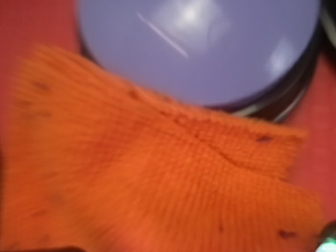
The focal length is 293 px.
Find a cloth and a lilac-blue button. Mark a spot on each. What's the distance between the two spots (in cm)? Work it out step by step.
Cloth: pixel (182, 238), depth ≈ 7.2 cm
Lilac-blue button: pixel (200, 19), depth ≈ 8.2 cm
Offset in the image plane ≈ 5.9 cm
Depth offset = 8.2 - 7.2 = 1.0 cm
Distance = sqrt(offset in the image plane^2 + depth offset^2) = sqrt(5.9^2 + 1.0^2) = 6.0 cm
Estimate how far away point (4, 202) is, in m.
0.093
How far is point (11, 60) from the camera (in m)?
0.116
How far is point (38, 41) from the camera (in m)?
0.117
